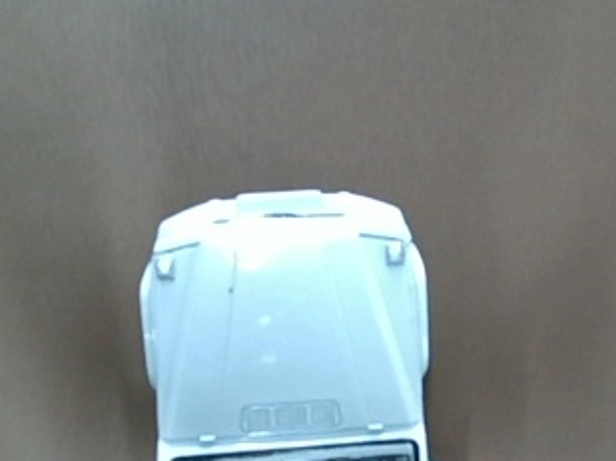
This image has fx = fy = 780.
The estimated distance from the spot at column 467, row 408 to the white jeep toy at column 290, row 360 is 5.5 centimeters.
The vector from the spot at column 288, row 10 to the spot at column 391, row 352 has a length of 7.1 centimeters.
In this photo, of the spot at column 288, row 10 and the white jeep toy at column 290, row 360, the more distant one is the spot at column 288, row 10.
The estimated distance from the spot at column 599, row 208 to the spot at column 393, row 376 is 6.5 centimeters.
The image puts the spot at column 467, row 408 at a depth of 16.5 centimeters.
